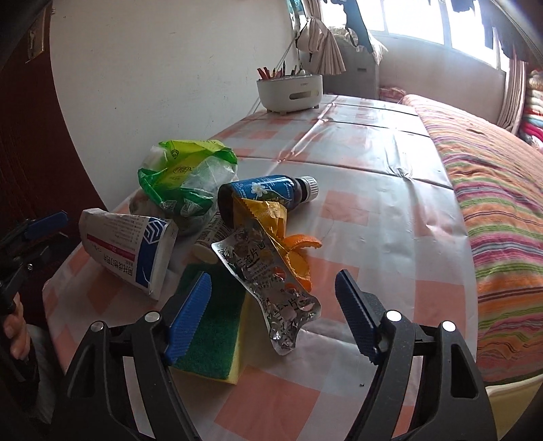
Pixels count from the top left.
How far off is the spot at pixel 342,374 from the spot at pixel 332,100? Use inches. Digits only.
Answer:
33.1
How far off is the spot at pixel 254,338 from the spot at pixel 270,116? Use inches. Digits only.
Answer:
23.9
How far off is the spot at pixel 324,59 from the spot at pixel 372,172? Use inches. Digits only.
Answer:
60.3
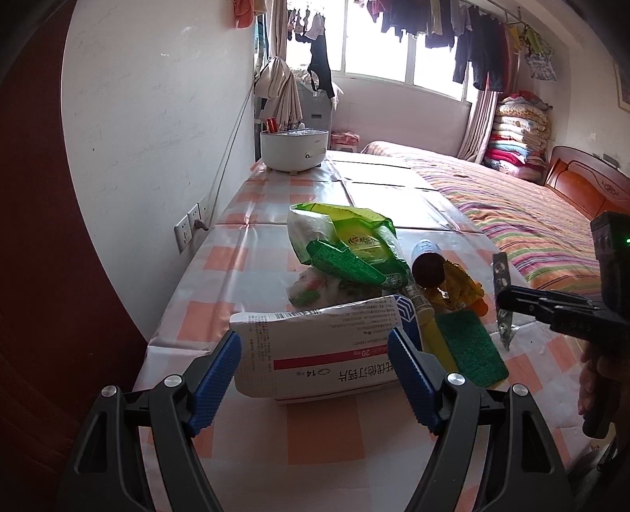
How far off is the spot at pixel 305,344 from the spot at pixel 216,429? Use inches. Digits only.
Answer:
4.0
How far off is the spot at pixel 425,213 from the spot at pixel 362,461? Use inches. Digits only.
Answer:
19.3
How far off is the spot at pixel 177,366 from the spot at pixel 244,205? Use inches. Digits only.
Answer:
13.9
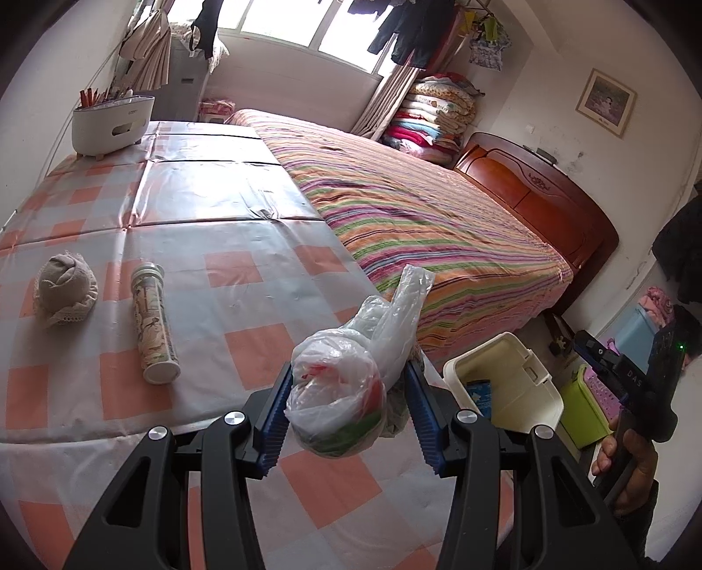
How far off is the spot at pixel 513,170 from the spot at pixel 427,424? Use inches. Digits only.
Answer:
100.9
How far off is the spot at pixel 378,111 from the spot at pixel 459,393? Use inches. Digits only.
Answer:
115.9
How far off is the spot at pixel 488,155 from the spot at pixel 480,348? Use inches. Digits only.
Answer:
98.2
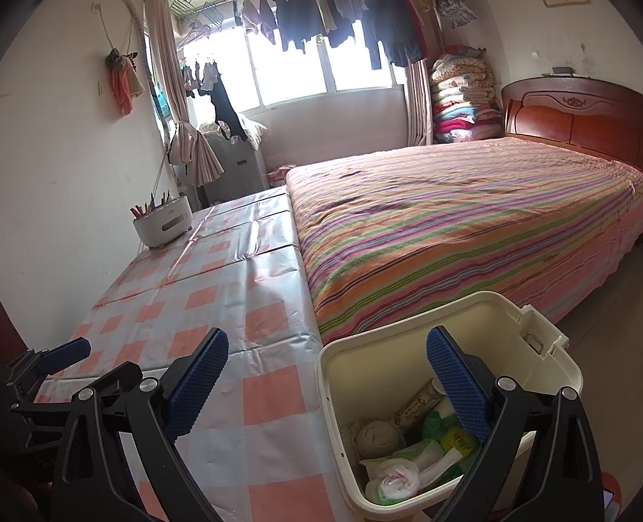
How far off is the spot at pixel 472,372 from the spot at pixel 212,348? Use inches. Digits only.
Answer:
4.0
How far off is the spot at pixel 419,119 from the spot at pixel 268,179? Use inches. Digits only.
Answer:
69.5
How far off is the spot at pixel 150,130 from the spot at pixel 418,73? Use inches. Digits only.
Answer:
102.7
